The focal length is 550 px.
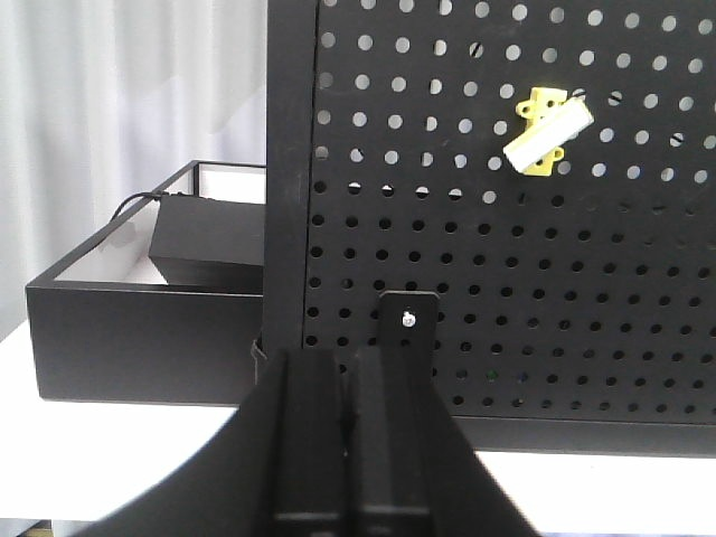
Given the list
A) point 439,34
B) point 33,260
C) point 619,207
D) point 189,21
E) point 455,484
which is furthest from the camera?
point 33,260

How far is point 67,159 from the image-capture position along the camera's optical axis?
970 millimetres

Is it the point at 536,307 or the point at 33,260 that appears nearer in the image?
the point at 536,307

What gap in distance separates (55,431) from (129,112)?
0.74 meters

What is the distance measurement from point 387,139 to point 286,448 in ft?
0.61

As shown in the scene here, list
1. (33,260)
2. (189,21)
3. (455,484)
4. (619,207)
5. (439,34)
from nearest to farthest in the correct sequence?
(455,484) < (439,34) < (619,207) < (189,21) < (33,260)

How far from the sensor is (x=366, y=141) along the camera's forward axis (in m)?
0.25

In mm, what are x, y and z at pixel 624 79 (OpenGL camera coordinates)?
(120, 71, -239)

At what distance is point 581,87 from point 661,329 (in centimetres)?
13.1

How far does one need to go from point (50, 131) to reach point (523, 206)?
915 millimetres

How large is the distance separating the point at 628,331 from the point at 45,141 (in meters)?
0.95

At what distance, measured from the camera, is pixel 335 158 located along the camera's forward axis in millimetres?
248

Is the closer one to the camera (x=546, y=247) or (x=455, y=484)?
(x=455, y=484)

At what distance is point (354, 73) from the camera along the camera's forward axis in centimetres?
23.6

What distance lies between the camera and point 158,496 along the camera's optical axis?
6.4 cm

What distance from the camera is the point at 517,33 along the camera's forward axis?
23.2 centimetres

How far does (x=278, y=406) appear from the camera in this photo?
0.09 metres

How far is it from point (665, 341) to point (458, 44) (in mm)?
183

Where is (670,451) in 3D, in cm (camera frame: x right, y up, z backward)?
(17.9, -11.4, -30.4)

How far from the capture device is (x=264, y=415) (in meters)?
0.09

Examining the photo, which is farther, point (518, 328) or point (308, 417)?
point (518, 328)

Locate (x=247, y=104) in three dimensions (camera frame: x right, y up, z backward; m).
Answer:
(-0.169, 0.243, -0.958)

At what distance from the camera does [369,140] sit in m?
0.25
